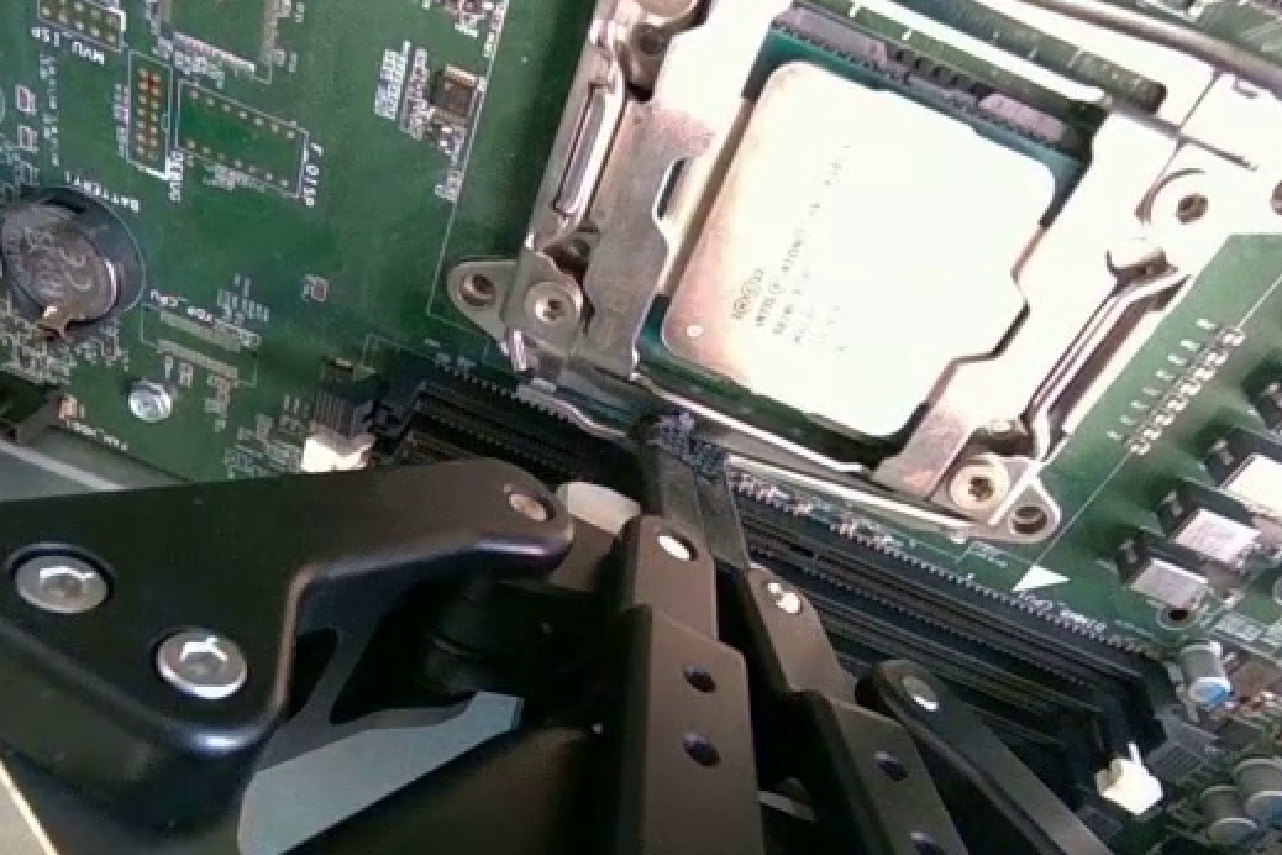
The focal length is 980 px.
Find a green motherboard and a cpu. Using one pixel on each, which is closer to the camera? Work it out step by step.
Green motherboard: pixel (300, 226), depth ~ 15.2 cm
Cpu: pixel (870, 248), depth ~ 12.8 cm
Compare the depths: 12.8 < 15.2
Closer: cpu
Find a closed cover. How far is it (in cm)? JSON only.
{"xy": [1149, 226], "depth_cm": 12.1}
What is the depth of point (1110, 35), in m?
0.11
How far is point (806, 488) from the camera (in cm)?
16.0
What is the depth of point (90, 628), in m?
0.07
